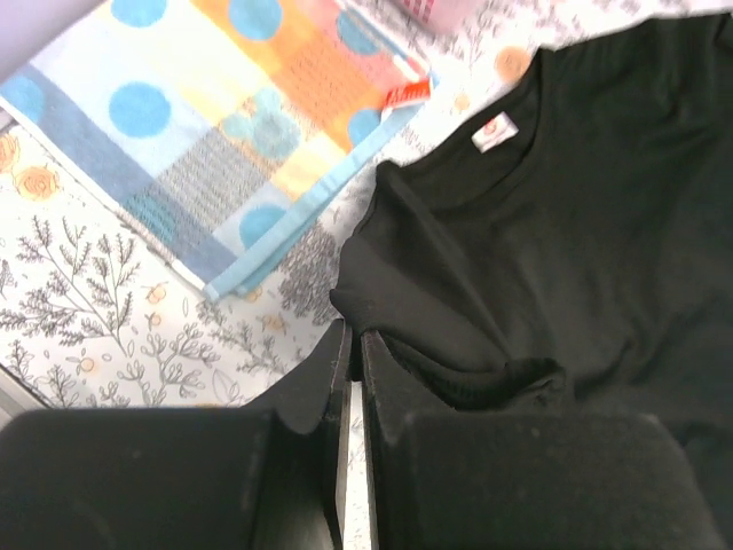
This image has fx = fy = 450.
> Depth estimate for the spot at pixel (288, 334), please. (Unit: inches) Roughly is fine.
13 in.
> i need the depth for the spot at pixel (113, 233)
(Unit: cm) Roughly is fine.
33 cm.
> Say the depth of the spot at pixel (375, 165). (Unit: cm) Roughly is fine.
37 cm.
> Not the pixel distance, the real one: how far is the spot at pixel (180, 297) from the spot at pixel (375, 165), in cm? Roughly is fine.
18 cm.
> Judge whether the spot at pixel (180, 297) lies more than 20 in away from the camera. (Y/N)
N.
